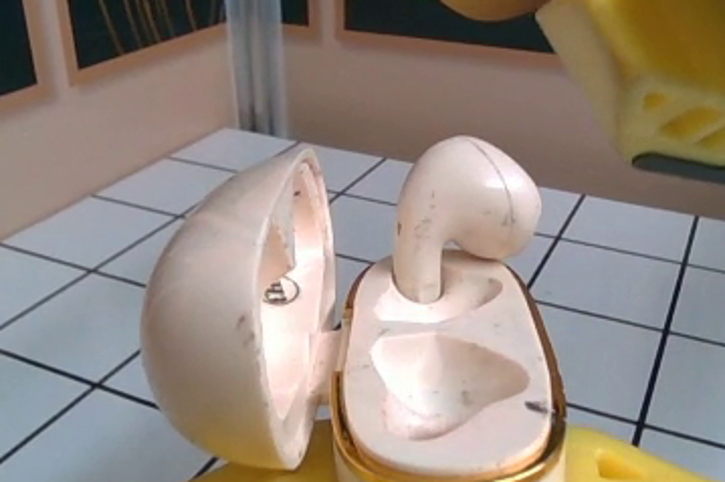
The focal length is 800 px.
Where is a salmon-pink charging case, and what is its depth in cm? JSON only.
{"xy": [437, 374], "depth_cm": 8.5}
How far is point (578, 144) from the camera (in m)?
0.777
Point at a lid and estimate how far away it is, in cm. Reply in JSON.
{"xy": [239, 347], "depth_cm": 7.3}
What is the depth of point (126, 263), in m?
0.600
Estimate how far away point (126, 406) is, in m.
0.454
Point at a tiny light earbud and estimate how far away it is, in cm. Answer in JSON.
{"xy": [467, 196], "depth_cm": 10.0}
